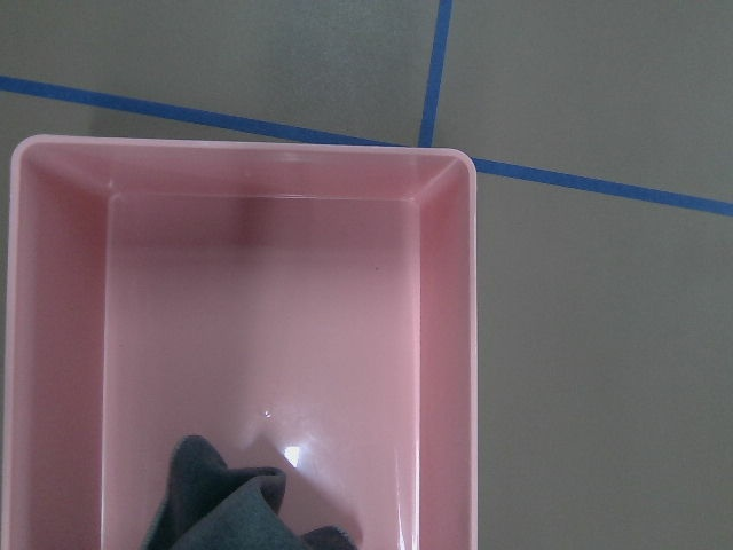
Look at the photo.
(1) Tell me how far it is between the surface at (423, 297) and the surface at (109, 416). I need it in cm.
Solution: 23.5
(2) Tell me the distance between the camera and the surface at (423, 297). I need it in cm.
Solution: 38.6
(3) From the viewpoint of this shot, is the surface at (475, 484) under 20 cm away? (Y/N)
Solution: N
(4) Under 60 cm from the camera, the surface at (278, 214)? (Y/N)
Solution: Y
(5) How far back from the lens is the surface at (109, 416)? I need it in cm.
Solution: 36.6
